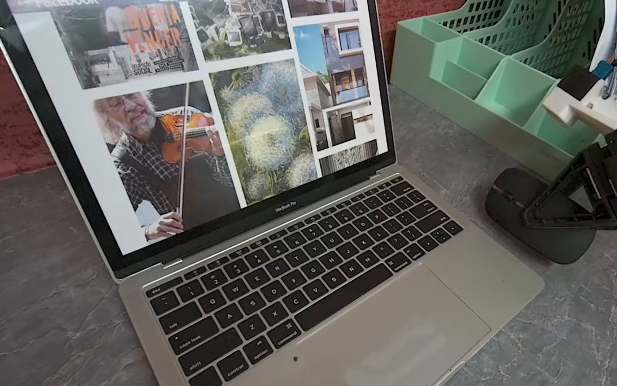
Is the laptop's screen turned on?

Yes, the screen is on.

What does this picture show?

An open laptop with several pictures on its screen sits on a grey marbled surface, with a pale green plastic organizer and a dark mouse-like object to its right.

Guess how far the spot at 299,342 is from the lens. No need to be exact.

29 cm

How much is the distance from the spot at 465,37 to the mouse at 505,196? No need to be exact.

29 cm

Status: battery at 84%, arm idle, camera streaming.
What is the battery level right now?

The battery is at 84%.

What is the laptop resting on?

The laptop is on a grey surface with a marbled pattern.

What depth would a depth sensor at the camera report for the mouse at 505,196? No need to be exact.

37 cm

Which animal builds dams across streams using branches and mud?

Beavers build dams from branches and mud.

